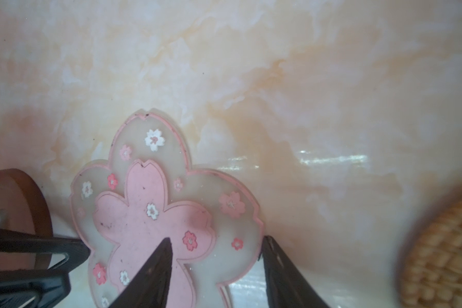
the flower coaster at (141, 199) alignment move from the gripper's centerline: left 53 mm, then up 5 mm
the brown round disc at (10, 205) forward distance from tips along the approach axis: 44 mm
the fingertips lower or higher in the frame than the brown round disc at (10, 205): lower
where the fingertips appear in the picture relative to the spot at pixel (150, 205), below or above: below
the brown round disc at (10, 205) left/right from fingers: left 169 mm
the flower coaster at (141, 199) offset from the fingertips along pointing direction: 31 mm
